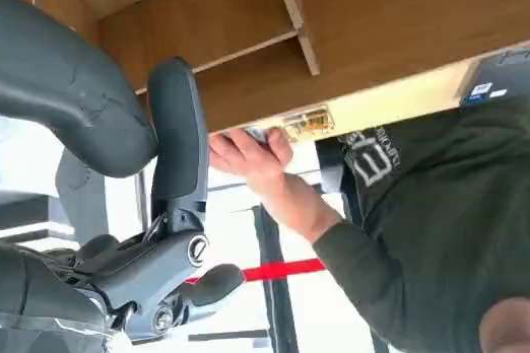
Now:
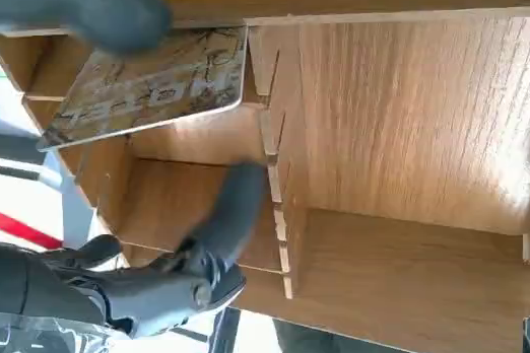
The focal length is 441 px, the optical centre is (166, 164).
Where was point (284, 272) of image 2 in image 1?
[298, 29]
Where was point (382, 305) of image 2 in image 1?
[419, 31]
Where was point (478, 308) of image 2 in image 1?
out of view
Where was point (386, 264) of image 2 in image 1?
out of view
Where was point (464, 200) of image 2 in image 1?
out of view
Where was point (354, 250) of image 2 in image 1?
out of view
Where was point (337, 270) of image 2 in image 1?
[355, 26]
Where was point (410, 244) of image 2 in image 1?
out of view
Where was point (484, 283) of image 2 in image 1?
out of view
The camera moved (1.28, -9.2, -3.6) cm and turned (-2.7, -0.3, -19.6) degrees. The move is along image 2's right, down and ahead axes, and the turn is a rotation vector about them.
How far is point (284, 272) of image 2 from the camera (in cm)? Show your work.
Match in image 1: (298, 29)
Lens distortion: small
With the camera's turn undone = (298, 29) rotated by (2.7, 0.3, 19.6) degrees = (344, 60)
Parallax in y = 60 - 272 = -212 px
Pixels from centre = 60 - 164 = -104 px
Depth = (focal length × move down - pixels from centre × move ahead) / parallax = (441 × (-9.2) - (-104) × (-3.6)) / (-212) = (-4057.2 - 374.4) / (-212) = -4431.6 / (-212) = 20.9 cm
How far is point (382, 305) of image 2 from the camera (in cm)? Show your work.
Match in image 1: (419, 31)
Lens distortion: small
With the camera's turn undone = (419, 31) rotated by (2.7, 0.3, 19.6) degrees = (459, 103)
Parallax in y = 103 - 305 = -202 px
Pixels from centre = 103 - 164 = -61 px
Depth = (focal length × move down - pixels from centre × move ahead) / parallax = (441 × (-9.2) - (-61) × (-3.6)) / (-202) = (-4057.2 - 219.6) / (-202) = -4276.8 / (-202) = 21.2 cm
